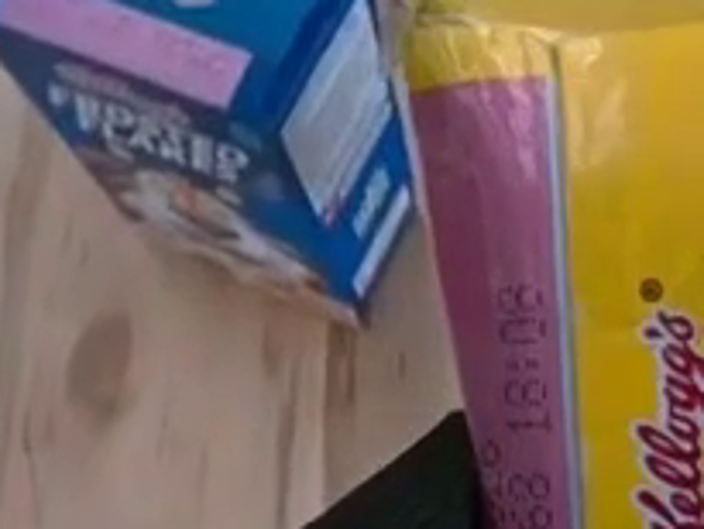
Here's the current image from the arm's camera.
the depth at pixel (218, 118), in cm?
About 23.0 centimetres

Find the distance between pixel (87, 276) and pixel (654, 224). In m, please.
About 0.293 metres

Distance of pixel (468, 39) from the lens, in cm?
About 8.3 centimetres

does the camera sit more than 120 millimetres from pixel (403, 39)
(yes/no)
No

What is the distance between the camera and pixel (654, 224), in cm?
About 7.8 centimetres

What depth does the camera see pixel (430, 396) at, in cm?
About 32.3 centimetres

